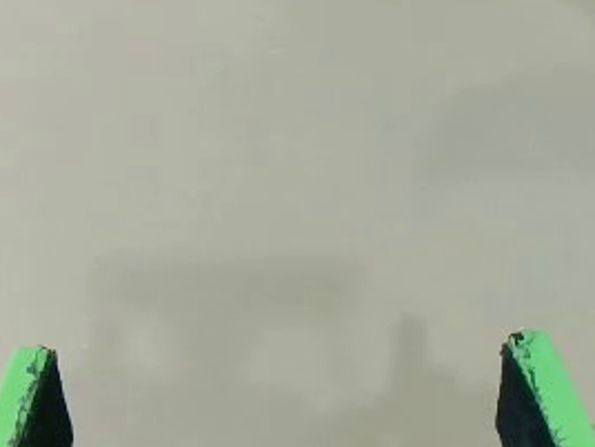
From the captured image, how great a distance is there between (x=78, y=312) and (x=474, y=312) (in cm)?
13.5

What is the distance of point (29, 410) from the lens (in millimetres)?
123

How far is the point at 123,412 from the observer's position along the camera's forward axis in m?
0.27

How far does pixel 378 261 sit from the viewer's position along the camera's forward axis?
266 millimetres

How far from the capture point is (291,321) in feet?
0.88

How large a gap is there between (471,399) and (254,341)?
75 millimetres

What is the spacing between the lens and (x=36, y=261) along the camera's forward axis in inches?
10.82

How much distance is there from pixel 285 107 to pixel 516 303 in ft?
0.34

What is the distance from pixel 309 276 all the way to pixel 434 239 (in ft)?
0.14

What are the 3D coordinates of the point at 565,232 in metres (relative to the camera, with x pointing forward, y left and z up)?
(0.259, -0.089, -0.004)

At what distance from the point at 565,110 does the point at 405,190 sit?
2.42 inches

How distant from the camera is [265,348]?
267 mm

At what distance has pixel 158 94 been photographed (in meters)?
0.28

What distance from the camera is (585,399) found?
0.25m

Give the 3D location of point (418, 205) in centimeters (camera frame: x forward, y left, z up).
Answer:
(26.6, -4.0, 0.6)

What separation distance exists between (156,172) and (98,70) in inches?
1.70

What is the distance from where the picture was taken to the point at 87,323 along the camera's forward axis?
0.892 feet

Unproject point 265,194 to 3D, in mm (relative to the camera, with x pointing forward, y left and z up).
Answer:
(271, 11, 10)
